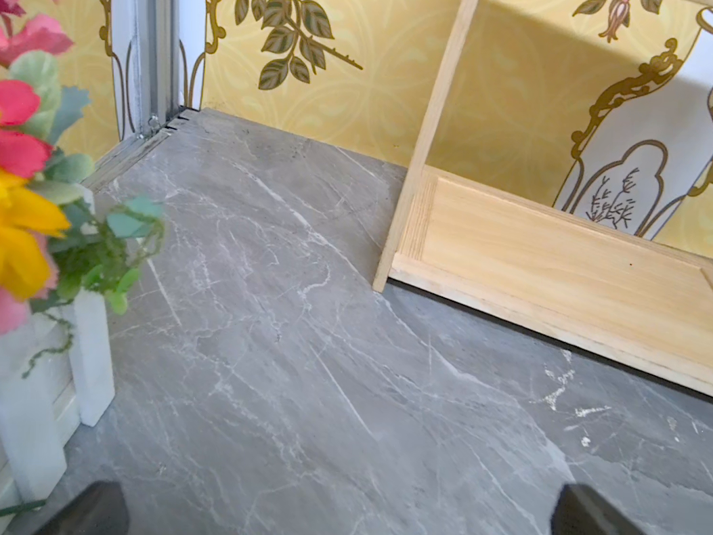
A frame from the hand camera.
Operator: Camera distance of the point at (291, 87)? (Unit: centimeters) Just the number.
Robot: 50.2
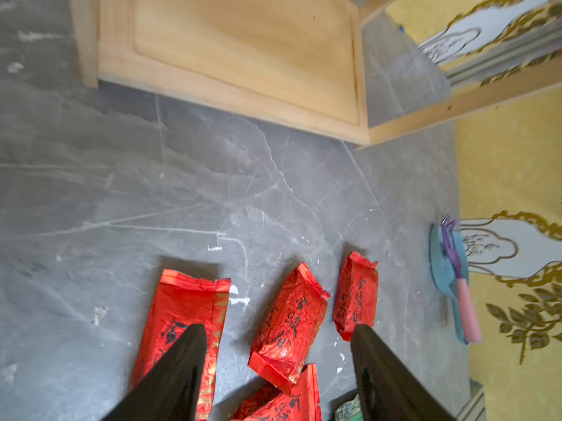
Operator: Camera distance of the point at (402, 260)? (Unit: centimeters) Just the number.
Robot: 39.8
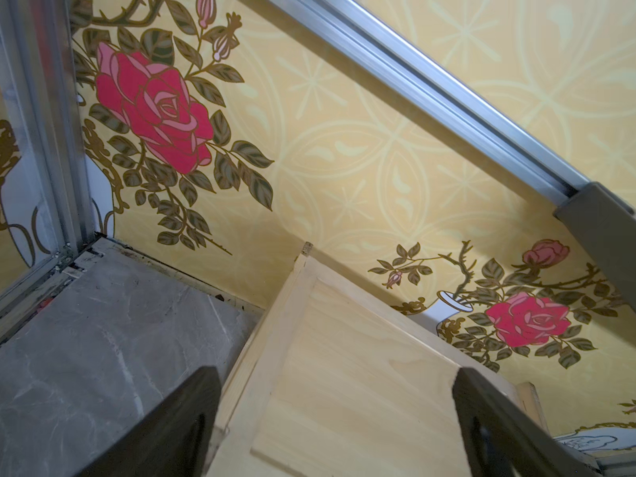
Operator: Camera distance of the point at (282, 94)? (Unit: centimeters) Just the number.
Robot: 25.7
